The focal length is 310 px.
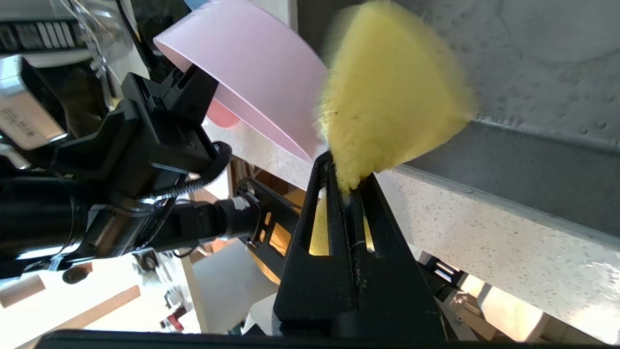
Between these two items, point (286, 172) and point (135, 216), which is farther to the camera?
point (286, 172)

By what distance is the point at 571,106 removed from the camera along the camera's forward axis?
15.82 inches

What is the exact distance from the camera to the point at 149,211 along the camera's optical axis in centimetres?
26.0

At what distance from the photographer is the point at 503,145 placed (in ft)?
1.370

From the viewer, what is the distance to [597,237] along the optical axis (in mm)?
266

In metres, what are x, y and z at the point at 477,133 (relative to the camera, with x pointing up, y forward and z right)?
(0.059, 0.452, 0.244)

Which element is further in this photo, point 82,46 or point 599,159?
point 82,46

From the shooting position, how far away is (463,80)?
48.5 centimetres

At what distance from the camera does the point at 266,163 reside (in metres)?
0.608

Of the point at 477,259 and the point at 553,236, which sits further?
the point at 477,259

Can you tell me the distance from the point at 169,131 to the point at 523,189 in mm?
348

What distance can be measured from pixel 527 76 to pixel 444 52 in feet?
0.413

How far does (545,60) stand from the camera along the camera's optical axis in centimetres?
40.6

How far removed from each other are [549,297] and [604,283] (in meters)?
0.051

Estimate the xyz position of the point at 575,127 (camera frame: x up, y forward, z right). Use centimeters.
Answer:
(6.1, 40.7, 35.0)

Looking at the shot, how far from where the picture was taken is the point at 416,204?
15.23 inches

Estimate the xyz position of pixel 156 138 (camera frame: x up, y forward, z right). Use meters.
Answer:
(0.024, 0.217, -0.107)

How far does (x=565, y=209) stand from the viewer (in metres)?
0.296

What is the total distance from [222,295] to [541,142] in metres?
1.770

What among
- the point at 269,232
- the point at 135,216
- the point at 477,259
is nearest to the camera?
the point at 135,216

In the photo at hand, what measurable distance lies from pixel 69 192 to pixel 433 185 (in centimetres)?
34.9

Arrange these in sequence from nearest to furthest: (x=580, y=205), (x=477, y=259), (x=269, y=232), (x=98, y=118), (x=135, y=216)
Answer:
1. (x=135, y=216)
2. (x=580, y=205)
3. (x=477, y=259)
4. (x=269, y=232)
5. (x=98, y=118)

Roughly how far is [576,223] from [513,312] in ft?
3.163
